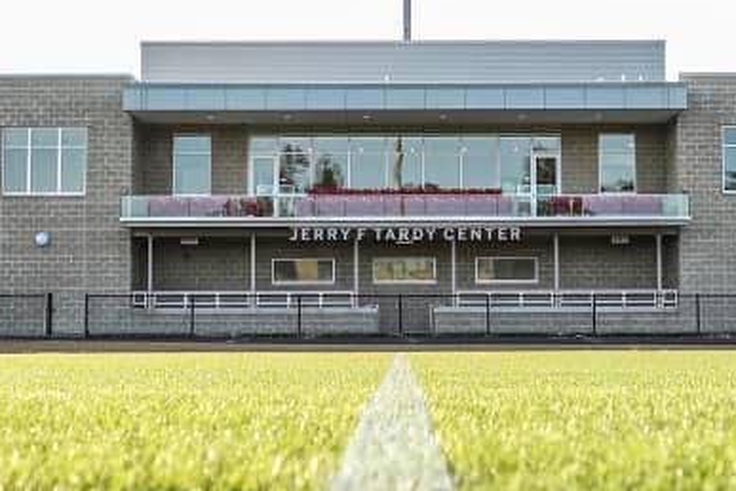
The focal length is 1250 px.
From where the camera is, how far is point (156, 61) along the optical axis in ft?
125

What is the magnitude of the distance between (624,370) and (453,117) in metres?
26.0

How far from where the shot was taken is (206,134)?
37796 millimetres

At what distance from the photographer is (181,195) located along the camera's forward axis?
36554mm

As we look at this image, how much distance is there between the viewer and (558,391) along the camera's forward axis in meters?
6.68

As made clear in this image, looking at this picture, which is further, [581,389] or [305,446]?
[581,389]

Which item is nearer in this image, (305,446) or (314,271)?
(305,446)

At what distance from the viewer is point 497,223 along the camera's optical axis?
34.8m

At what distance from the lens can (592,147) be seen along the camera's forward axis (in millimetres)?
37318

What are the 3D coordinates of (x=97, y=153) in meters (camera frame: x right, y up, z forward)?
(-7.63, 2.57, 35.94)

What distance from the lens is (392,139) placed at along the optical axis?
37.5 m

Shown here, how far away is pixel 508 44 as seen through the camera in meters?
37.8

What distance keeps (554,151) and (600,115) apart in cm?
200

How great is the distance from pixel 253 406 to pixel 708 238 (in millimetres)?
31216

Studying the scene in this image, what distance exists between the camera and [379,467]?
295 centimetres

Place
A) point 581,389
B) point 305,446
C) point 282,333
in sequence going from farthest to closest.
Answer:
point 282,333, point 581,389, point 305,446

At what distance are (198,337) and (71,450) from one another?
2482cm

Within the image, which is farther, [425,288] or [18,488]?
[425,288]

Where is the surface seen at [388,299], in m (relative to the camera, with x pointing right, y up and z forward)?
(0.61, -1.57, 35.91)

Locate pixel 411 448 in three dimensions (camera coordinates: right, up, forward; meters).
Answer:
(0.12, -0.57, 3.46)

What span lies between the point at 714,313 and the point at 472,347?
42.7 feet

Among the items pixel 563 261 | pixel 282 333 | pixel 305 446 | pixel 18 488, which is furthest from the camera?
pixel 563 261

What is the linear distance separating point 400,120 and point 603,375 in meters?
28.1
